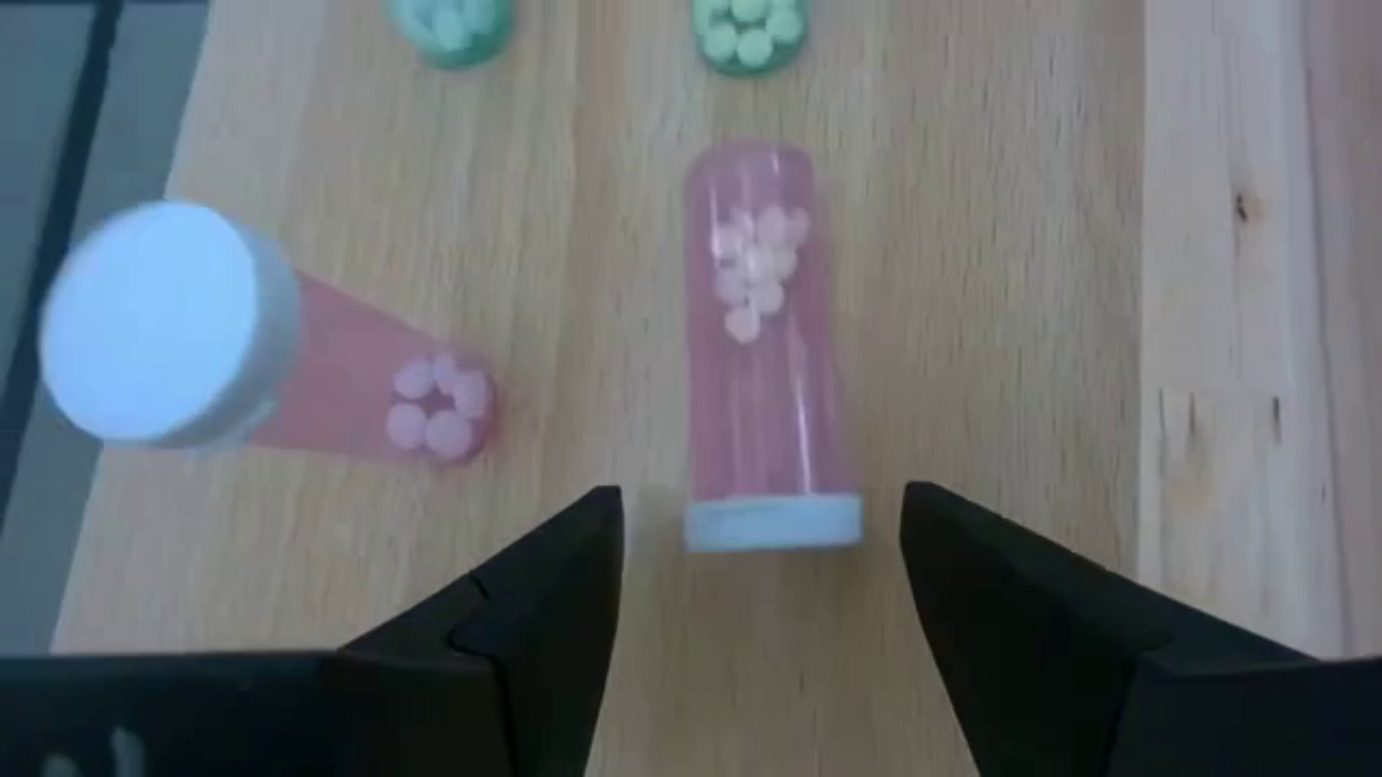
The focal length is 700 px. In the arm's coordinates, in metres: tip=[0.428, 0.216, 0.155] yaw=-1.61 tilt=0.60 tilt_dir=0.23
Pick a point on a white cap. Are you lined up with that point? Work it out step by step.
White cap: pixel (169, 335)
Spot straight below the gripper: (763, 517)
Error right in the image ≈ -0.055 m
Error up in the image ≈ 0.016 m
Image right, in the arm's axes = (cos(yaw), sin(yaw)) = (cos(-1.61), sin(-1.61)) = (-0.039, -0.999)
Image up, in the arm's axes = (-sin(yaw), cos(yaw)) = (0.999, -0.039)
Move = error right × image right + error up × image up = -0.055 × (-0.039, -0.999) + 0.016 × (0.999, -0.039) = (0.018, 0.054) m
Goal = tip + move = (0.428, 0.216) + (0.018, 0.054) = (0.446, 0.270) m
Length of the move = √(0.018² + 0.054²) = 0.057 m
Lined up (within 0.02 m)? 0.057 ≥ 0.02, so no
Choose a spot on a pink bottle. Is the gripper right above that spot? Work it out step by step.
Pink bottle: pixel (774, 499)
Spot straight below the gripper: (763, 517)
Error right in the image ≈ 0.002 m
Error up in the image ≈ 0.003 m
Image right, in the arm's axes = (cos(yaw), sin(yaw)) = (cos(-1.61), sin(-1.61)) = (-0.039, -0.999)
Image up, in the arm's axes = (-sin(yaw), cos(yaw)) = (0.999, -0.039)
Move = error right × image right + error up × image up = 0.002 × (-0.039, -0.999) + 0.003 × (0.999, -0.039) = (0.003, -0.002) m
Goal = tip + move = (0.428, 0.216) + (0.003, -0.002) = (0.431, 0.214) m
Length of the move = √(0.003² + (-0.002)²) = 0.004 m
Lined up (within 0.02 m)? 0.004 < 0.02, so yes
